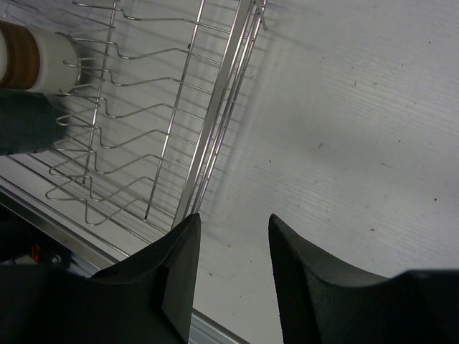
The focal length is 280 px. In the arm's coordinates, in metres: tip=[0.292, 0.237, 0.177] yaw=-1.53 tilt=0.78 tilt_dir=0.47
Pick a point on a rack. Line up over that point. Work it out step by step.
Rack: pixel (215, 115)
Going straight down, the gripper lands at: (292, 168)
Gap right in the picture ≈ -0.037 m
Gap up in the picture ≈ 0.052 m
Picture right, in the arm's axes = (cos(yaw), sin(yaw)) = (cos(-1.53), sin(-1.53)) = (0.041, -0.999)
Picture up, in the arm's axes = (-sin(yaw), cos(yaw)) = (0.999, 0.041)
Move = gap right × picture right + gap up × picture up = -0.037 × (0.041, -0.999) + 0.052 × (0.999, 0.041) = (0.050, 0.039) m
Target = tip + move = (0.292, 0.237) + (0.050, 0.039) = (0.342, 0.276) m
Distance to move = √(0.050² + 0.039²) = 0.063 m
Already lined up (within 0.02 m)? 0.063 ≥ 0.02, so no
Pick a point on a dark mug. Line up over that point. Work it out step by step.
Dark mug: pixel (25, 118)
Going straight down, the gripper lands at: (292, 168)
Gap right in the picture ≈ -0.316 m
Gap up in the picture ≈ 0.052 m
Picture right, in the arm's axes = (cos(yaw), sin(yaw)) = (cos(-1.53), sin(-1.53)) = (0.041, -0.999)
Picture up, in the arm's axes = (-sin(yaw), cos(yaw)) = (0.999, 0.041)
Move = gap right × picture right + gap up × picture up = -0.316 × (0.041, -0.999) + 0.052 × (0.999, 0.041) = (0.039, 0.318) m
Target = tip + move = (0.292, 0.237) + (0.039, 0.318) = (0.331, 0.555) m
Distance to move = √(0.039² + 0.318²) = 0.320 m
Already lined up (within 0.02 m)? 0.320 ≥ 0.02, so no
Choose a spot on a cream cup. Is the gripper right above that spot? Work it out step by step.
Cream cup: pixel (32, 54)
Going straight down, the gripper lands at: (292, 168)
Gap right in the picture ≈ -0.258 m
Gap up in the picture ≈ 0.118 m
Picture right, in the arm's axes = (cos(yaw), sin(yaw)) = (cos(-1.53), sin(-1.53)) = (0.041, -0.999)
Picture up, in the arm's axes = (-sin(yaw), cos(yaw)) = (0.999, 0.041)
Move = gap right × picture right + gap up × picture up = -0.258 × (0.041, -0.999) + 0.118 × (0.999, 0.041) = (0.107, 0.263) m
Target = tip + move = (0.292, 0.237) + (0.107, 0.263) = (0.399, 0.500) m
Distance to move = √(0.107² + 0.263²) = 0.284 m
Lined up (within 0.02 m)? 0.284 ≥ 0.02, so no
